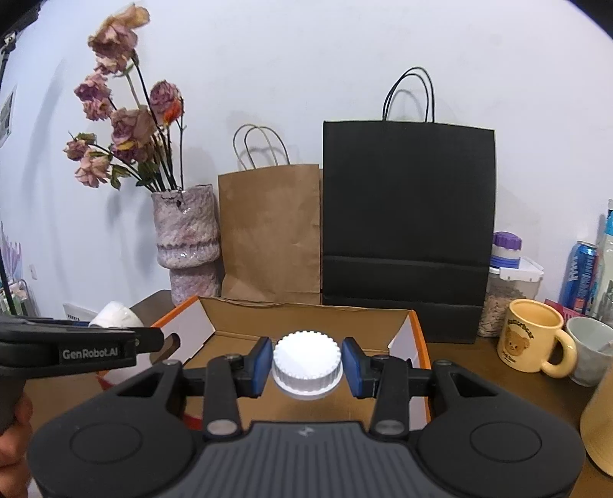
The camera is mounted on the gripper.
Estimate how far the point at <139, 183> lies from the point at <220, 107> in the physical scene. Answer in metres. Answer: roughly 0.228 metres
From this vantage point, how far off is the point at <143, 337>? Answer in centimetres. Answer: The depth is 14.2 centimetres.
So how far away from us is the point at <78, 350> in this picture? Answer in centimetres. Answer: 9.0 centimetres or so.
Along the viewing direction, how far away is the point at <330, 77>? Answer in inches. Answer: The point at <330, 77> sits about 16.9 inches away.
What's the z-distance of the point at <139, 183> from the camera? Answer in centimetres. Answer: I'd estimate 46.0 centimetres.
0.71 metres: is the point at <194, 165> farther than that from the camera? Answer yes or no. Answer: no
